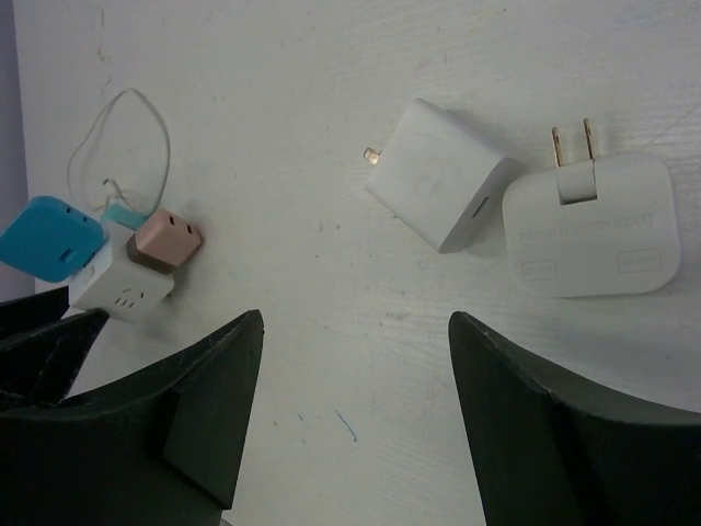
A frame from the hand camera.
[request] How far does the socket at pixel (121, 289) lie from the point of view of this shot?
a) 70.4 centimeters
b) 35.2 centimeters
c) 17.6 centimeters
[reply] b)
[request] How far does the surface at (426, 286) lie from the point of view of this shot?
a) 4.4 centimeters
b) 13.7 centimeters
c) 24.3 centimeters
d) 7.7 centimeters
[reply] c)
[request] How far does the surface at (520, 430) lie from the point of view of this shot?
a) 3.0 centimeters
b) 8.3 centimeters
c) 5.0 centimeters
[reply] b)
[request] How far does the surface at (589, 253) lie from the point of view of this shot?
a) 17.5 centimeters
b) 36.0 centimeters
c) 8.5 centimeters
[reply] a)
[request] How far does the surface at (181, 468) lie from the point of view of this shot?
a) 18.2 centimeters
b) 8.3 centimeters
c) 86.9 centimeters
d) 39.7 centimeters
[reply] b)
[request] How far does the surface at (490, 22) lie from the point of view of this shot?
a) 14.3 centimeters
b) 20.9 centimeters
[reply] b)
